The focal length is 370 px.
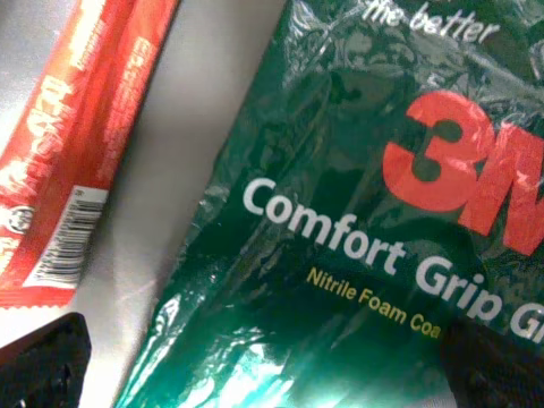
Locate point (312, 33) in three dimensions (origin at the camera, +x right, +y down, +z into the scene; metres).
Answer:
(0.011, -0.046, 0.099)

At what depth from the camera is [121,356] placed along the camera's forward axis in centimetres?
11.4

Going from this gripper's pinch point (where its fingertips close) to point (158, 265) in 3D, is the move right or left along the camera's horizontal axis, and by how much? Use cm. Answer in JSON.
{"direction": "left", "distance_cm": 3.2}

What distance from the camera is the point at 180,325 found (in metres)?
0.103

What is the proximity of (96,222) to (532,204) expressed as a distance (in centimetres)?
12.0

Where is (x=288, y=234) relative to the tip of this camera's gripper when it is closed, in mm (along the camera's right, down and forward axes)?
(8, -26, 3)

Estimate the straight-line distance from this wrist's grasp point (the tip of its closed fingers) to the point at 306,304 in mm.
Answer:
15

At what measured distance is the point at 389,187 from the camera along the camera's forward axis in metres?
0.098

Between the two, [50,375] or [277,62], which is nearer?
[50,375]

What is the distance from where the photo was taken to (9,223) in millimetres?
89

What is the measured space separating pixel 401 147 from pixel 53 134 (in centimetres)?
8.8

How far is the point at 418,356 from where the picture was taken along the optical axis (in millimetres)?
98

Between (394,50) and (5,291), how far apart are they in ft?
0.397

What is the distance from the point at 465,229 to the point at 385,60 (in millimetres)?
49

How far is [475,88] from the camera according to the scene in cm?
9.9

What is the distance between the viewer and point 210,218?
0.337 feet

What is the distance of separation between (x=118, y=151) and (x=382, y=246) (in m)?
0.078

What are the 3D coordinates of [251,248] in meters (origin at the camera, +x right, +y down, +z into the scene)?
(-0.006, 0.012, 0.100)

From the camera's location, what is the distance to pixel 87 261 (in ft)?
0.367

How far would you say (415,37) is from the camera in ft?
0.322

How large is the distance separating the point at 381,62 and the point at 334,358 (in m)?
0.080

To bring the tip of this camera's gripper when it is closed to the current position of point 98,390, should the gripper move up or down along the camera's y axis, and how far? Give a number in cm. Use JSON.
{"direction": "down", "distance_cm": 2.6}

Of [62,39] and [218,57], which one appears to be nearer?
[62,39]

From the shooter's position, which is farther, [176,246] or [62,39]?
[176,246]

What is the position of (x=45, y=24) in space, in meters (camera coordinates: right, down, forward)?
(-0.063, -0.050, 0.100)
